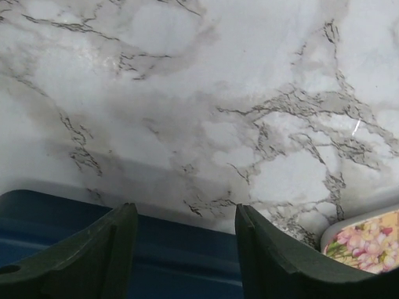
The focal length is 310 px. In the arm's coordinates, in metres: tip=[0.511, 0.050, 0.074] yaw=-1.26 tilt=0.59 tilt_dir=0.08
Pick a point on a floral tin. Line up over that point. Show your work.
Floral tin: at (393, 235)
Where the gripper would land: (176, 178)
Offset right in the picture ~ 0.165 m
Offset up in the picture ~ -0.054 m
Picture right, in the arm's axes = (cos(yaw), sin(yaw)) = (cos(-1.26), sin(-1.26)) = (0.306, -0.952)
Picture up, in the arm's axes = (-sin(yaw), cos(yaw)) = (0.952, 0.306)
Move = offset right * picture right + offset up * picture up = 0.165 * (0.306, -0.952) + (-0.054) * (0.952, 0.306) = (-0.001, -0.174) m
Target = tip + move = (0.511, 0.050) + (-0.001, -0.174) = (0.510, -0.124) m
Length of the move = sqrt((-0.001)**2 + (-0.174)**2) = 0.174 m
Lined up already (within 0.02 m)? 0.174 >= 0.02, so no
